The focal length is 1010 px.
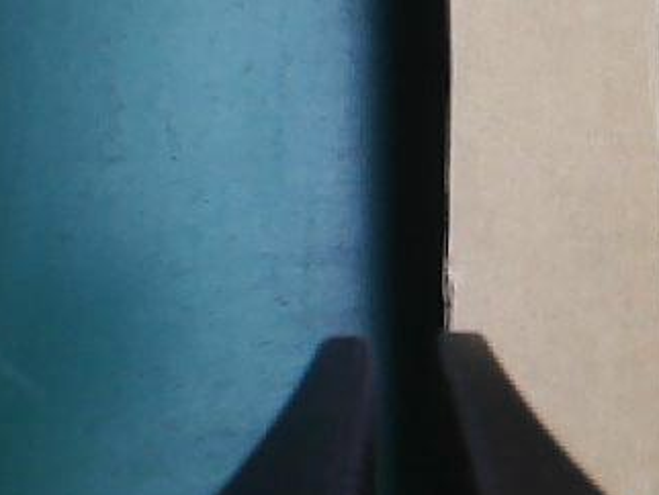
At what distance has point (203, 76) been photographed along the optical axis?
28.3cm

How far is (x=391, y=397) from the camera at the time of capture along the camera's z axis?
30.1 centimetres

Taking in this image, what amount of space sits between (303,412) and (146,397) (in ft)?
0.63

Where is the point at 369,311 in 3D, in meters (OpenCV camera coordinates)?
(0.012, 0.019, 0.298)

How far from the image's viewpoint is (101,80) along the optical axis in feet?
0.90

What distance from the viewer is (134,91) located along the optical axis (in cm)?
27.8

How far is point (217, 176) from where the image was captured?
0.935 feet

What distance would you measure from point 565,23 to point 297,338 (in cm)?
12.8

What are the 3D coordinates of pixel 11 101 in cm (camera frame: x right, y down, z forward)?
(-8.3, -3.9, 26.9)

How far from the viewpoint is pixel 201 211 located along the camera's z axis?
0.932ft

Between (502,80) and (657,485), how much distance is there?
0.453 ft

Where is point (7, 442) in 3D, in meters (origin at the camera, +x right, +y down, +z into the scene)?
(-0.082, 0.049, 0.273)

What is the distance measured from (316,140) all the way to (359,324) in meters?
0.06

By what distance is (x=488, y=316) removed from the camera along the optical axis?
0.30m

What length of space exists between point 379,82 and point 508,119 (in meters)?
0.04

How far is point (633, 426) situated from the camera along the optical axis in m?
0.32

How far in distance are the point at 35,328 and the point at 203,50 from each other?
0.09 metres

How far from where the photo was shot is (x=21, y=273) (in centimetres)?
27.2
